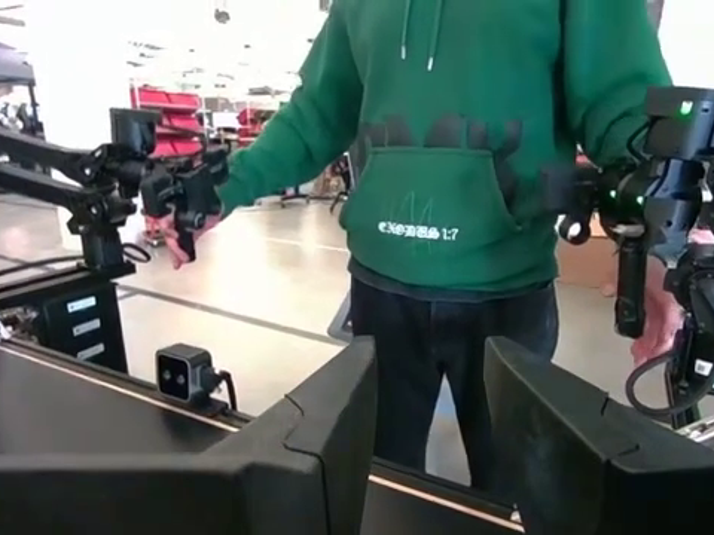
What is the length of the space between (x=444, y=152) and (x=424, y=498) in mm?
380

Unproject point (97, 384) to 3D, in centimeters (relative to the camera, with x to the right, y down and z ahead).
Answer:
(-26.2, 11.9, 50.3)

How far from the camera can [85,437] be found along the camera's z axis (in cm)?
41.7

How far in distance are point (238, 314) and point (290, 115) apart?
2.472m

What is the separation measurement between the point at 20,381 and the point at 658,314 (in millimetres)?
658

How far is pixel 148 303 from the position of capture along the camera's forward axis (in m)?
3.172

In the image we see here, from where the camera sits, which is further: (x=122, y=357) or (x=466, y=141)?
(x=122, y=357)

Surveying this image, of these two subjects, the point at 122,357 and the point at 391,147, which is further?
the point at 122,357

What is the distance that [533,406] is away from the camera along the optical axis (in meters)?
0.076

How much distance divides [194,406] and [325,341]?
7.334 feet

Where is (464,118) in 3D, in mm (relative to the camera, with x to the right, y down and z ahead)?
(124, -171, 546)

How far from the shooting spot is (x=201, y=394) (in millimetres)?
458

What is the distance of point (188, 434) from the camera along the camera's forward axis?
0.418m

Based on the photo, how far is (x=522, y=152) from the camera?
545mm

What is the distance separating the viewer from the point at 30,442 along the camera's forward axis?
41.2 centimetres

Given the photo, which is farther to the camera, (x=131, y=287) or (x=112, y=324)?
(x=131, y=287)

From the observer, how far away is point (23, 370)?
53.5 cm
